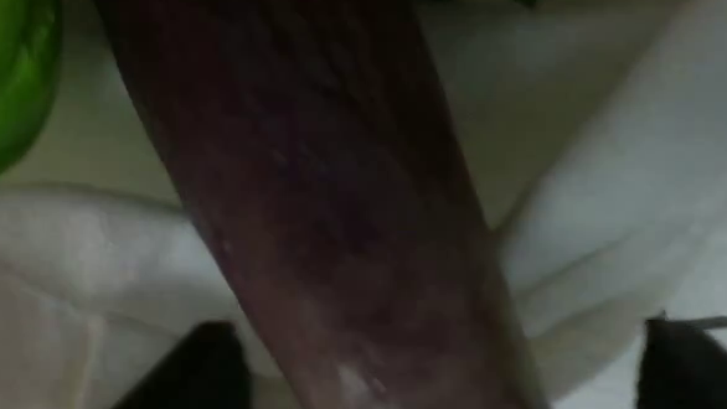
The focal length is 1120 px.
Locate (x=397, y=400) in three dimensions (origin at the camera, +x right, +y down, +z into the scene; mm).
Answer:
(4, 24, 141)

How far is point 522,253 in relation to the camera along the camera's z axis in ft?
0.591

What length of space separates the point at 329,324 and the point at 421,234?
16 mm

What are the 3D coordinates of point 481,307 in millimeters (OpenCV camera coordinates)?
(15, 13, 144)

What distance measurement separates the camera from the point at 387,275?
14.1cm

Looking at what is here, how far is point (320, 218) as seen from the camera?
0.462 feet

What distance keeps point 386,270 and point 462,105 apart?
0.060 m

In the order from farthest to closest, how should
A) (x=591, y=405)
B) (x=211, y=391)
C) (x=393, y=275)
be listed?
1. (x=591, y=405)
2. (x=393, y=275)
3. (x=211, y=391)

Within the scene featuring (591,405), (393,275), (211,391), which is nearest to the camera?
(211,391)

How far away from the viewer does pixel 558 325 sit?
199mm

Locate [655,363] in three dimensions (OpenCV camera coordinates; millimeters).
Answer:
(28, 15, 108)

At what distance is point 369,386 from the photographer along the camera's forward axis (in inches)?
5.59

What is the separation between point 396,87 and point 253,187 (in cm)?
2.3

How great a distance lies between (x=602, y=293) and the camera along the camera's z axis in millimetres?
197

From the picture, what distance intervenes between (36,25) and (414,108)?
5.2cm

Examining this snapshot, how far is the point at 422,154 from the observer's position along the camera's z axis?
5.71 inches

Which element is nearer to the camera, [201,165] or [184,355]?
[184,355]

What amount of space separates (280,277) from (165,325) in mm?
55

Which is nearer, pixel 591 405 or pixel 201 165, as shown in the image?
pixel 201 165

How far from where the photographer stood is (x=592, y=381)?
211 millimetres

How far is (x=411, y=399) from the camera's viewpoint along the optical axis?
141mm

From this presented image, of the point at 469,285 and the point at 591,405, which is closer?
the point at 469,285

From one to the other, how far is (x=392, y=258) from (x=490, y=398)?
0.021 m
